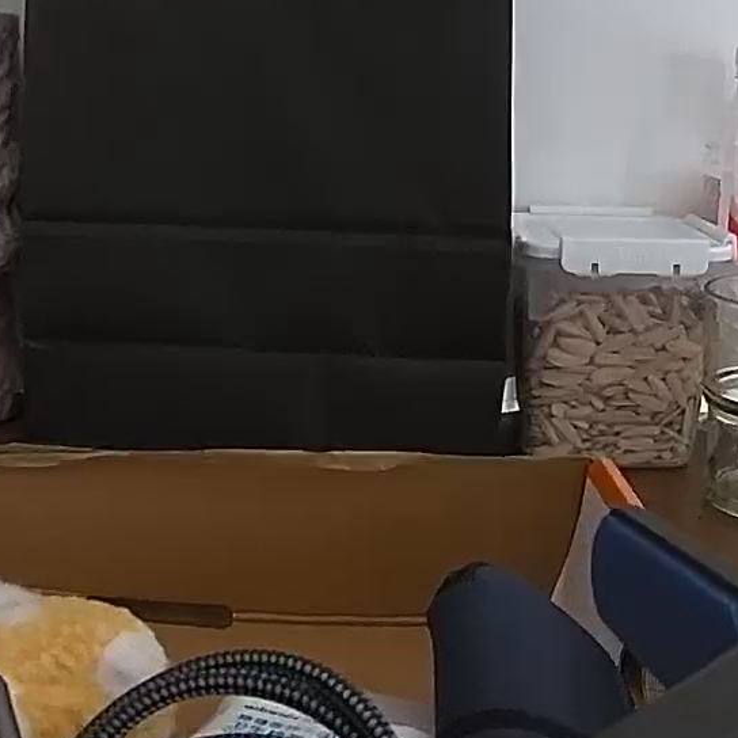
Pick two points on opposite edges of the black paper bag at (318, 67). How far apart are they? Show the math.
Physical size ≈ 25.0 cm
Edge pixels: (25, 67), (509, 67)
Apparent size = 509 - 25 = 484 px
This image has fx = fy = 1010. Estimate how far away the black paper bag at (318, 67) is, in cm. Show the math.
Distance = focal length · physical size / apparent size = 1010 · 25.0 / 484 = 52.2 cm
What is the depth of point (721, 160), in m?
0.540
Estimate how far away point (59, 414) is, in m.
0.543
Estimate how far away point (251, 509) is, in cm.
36.7
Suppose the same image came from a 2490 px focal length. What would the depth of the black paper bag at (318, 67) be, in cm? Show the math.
Distance = focal length · physical size / apparent size = 2490 · 25.0 / 484 = 128.6 cm
